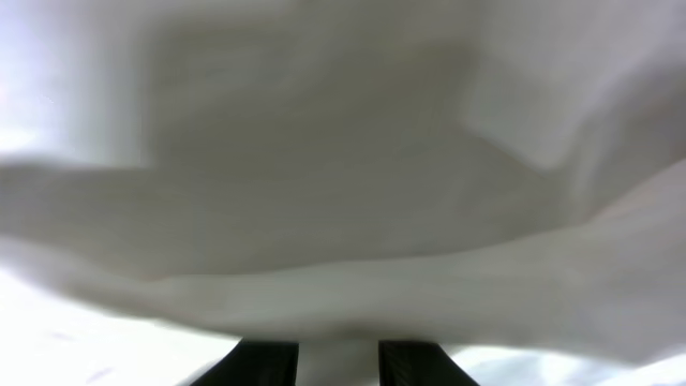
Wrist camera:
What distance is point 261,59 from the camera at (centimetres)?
Approx. 7.6 cm
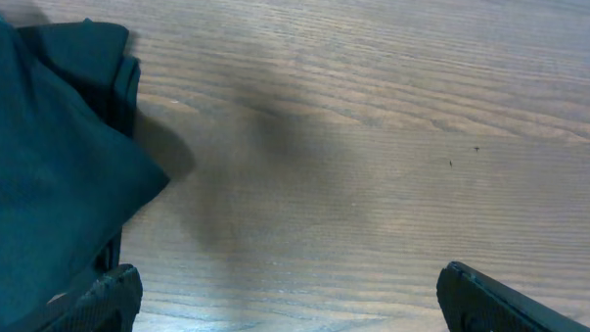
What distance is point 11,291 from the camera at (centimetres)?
Approx. 17.6 cm
